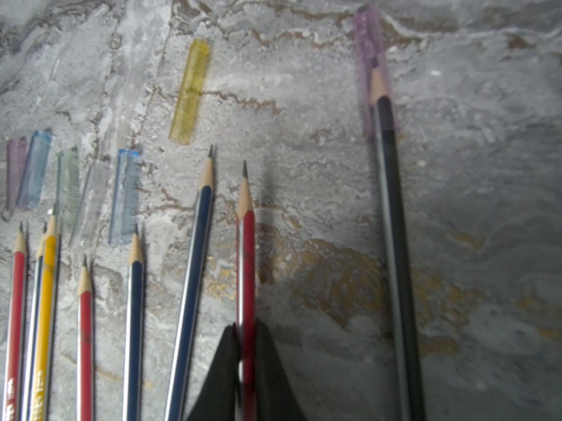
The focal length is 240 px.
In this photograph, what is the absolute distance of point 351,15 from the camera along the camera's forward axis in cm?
10.0

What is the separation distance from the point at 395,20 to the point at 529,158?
0.064m

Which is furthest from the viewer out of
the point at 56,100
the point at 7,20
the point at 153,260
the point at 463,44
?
the point at 7,20

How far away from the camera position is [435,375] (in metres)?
0.086

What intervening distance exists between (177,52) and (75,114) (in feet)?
0.264

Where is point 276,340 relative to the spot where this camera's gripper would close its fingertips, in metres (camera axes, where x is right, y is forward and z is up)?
(0.010, 0.002, 0.000)

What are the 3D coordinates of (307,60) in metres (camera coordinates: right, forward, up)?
(0.011, 0.103, 0.060)

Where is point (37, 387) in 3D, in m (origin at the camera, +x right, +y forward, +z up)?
(-0.141, 0.120, -0.096)

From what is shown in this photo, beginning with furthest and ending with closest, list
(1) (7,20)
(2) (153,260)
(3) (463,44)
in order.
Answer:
(1) (7,20) > (2) (153,260) > (3) (463,44)

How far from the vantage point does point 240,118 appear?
4.24 inches

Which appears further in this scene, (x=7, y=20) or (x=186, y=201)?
(x=7, y=20)

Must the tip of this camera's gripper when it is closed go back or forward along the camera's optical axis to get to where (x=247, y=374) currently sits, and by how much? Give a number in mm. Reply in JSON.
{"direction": "back", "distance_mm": 27}

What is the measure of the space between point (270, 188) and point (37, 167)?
0.166 meters

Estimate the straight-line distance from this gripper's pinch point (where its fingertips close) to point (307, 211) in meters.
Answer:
0.054

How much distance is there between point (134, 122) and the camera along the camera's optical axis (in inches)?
4.81

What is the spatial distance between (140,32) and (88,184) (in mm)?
89

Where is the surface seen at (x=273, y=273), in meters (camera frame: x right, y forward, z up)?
(-0.004, 0.099, -0.025)

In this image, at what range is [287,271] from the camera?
9.8 centimetres

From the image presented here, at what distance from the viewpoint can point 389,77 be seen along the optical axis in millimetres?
95

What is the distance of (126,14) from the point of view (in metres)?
0.130

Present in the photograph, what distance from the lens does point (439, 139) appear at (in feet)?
0.297

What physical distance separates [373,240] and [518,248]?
0.132 ft

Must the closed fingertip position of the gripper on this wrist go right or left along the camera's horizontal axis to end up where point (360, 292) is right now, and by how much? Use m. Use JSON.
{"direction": "right", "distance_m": 0.041}

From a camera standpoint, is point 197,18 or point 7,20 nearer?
point 197,18

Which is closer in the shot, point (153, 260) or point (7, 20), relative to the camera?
point (153, 260)

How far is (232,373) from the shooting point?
6.9cm
